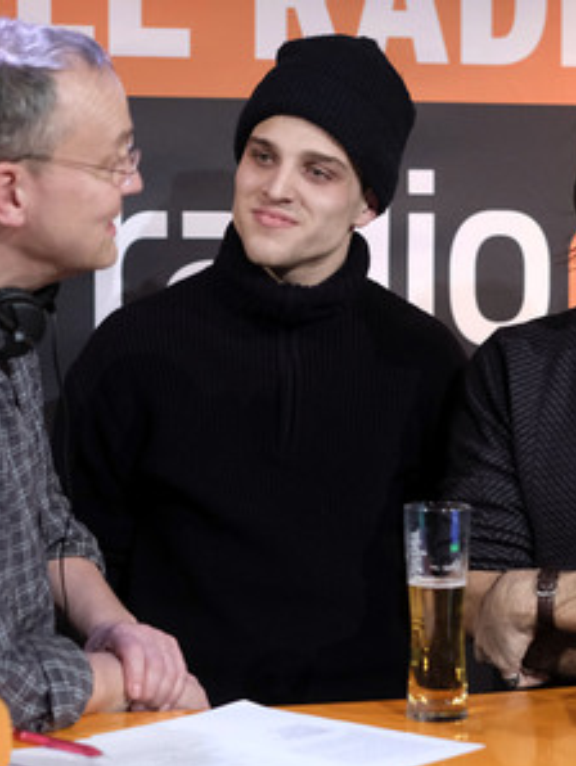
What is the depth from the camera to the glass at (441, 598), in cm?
160.0
